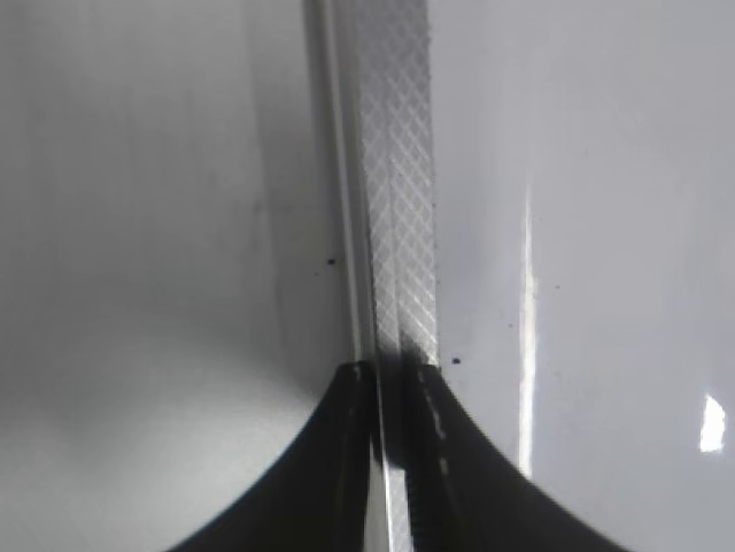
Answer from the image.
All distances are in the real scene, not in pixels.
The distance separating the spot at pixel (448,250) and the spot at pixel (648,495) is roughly 3.8 inches.
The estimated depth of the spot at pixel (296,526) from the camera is 2.6 inches.
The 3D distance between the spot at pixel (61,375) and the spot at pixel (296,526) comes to 2.5 inches.
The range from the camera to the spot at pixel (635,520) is 6.2 inches.
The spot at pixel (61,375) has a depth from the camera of 4.1 inches.
